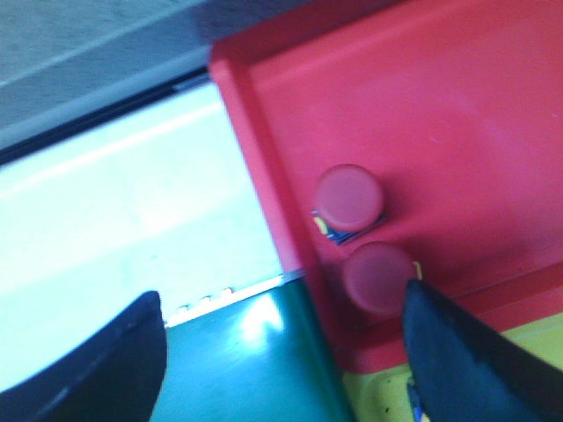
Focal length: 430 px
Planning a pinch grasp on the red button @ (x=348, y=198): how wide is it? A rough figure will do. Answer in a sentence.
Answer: The red button @ (x=348, y=198) is roughly 35 mm across.
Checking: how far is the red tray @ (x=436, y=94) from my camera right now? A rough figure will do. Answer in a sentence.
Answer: The picture puts the red tray @ (x=436, y=94) at a depth of 298 mm.
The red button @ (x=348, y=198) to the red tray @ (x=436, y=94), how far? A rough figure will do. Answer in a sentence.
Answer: The real-world distance between the red button @ (x=348, y=198) and the red tray @ (x=436, y=94) is approximately 124 mm.
